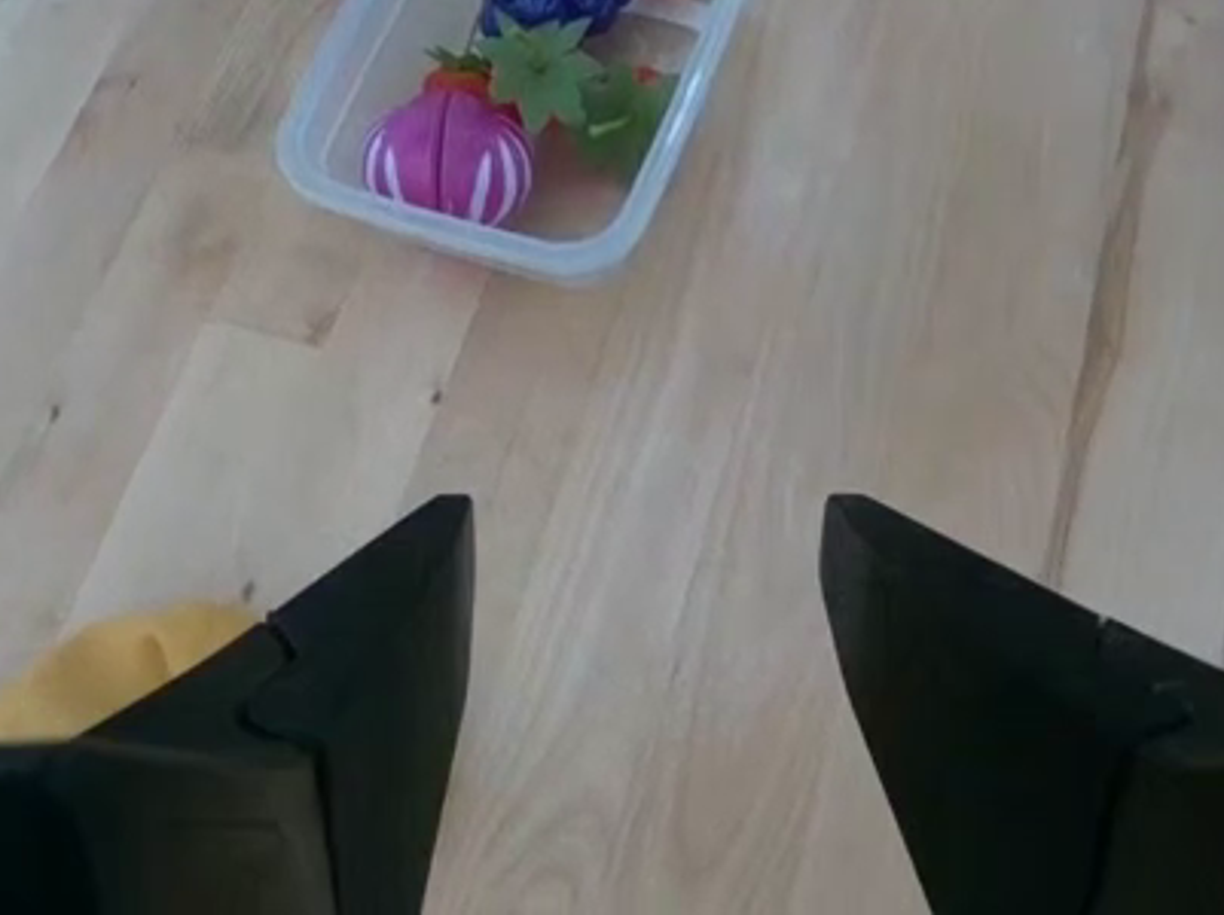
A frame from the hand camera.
[INFO] width of the small pink fruit near (447, 154): 0.051 meters
[INFO] the small pink fruit near (447, 154) depth (from camera): 0.298 meters
